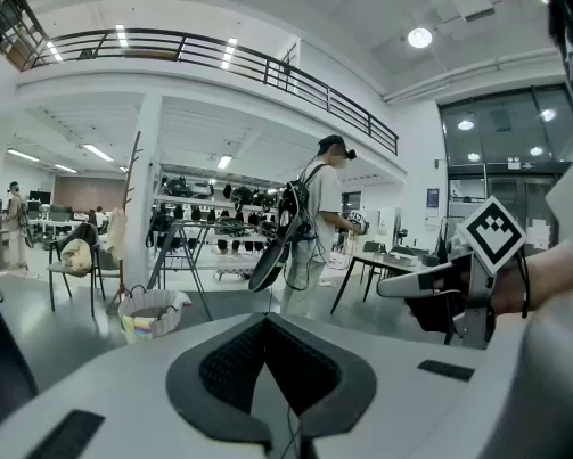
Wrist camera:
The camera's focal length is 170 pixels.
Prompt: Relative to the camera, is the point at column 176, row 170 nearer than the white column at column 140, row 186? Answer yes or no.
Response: No.

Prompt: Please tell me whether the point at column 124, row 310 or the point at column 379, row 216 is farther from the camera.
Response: The point at column 379, row 216.

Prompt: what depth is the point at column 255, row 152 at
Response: 4.02 meters.

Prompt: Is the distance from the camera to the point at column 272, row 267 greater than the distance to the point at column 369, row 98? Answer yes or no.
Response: No.

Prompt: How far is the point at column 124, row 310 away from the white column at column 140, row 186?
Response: 1.36 meters.

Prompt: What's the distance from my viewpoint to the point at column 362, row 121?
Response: 3.50 meters.

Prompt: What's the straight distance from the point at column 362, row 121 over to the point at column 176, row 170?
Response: 3.99 meters.

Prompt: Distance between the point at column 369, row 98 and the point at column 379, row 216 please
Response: 3.23 meters.

